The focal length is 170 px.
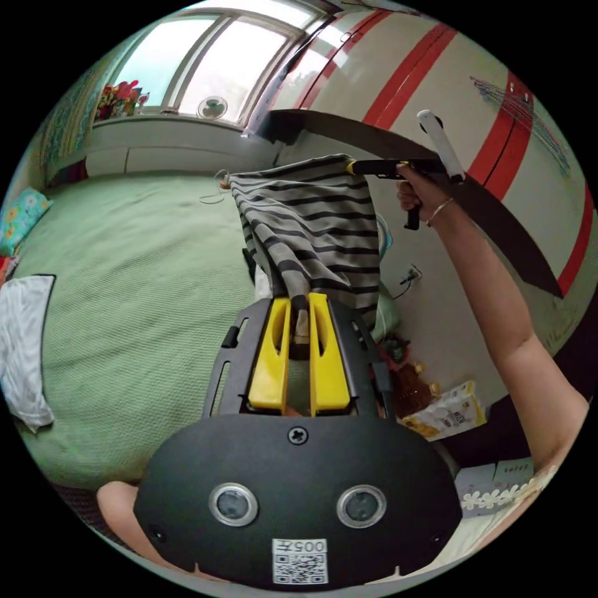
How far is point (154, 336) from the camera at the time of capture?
0.328 meters

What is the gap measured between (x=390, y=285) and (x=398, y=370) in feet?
2.078

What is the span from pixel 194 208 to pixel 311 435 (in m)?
1.075

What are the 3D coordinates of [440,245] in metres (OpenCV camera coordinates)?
(0.910, -0.384, 0.897)

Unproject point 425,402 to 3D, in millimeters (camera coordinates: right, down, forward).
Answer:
(992, 791, 1061)

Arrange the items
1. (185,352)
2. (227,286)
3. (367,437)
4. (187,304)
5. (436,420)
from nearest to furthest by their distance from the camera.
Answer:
(367,437)
(185,352)
(187,304)
(227,286)
(436,420)

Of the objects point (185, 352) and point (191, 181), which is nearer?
point (185, 352)

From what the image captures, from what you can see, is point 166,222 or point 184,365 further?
point 166,222

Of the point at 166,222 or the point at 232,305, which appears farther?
the point at 166,222

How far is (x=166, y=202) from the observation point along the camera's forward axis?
27.48 inches

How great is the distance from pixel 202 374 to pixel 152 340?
6.07 inches

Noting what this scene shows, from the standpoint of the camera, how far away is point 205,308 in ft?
1.446

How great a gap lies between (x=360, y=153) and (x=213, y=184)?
4.090ft

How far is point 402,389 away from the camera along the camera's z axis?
1.188 m

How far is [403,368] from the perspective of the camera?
119.0 cm

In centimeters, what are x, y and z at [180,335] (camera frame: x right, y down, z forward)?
(-29.9, 7.7, 36.5)

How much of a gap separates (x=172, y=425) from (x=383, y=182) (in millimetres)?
1651

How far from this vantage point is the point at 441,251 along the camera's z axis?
0.905 metres

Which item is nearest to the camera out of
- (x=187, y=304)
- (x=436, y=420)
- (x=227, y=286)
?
(x=187, y=304)

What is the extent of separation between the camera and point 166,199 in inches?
28.27

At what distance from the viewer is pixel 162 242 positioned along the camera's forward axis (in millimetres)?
509

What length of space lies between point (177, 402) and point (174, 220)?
759 millimetres

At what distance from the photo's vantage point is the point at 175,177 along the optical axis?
3.209ft
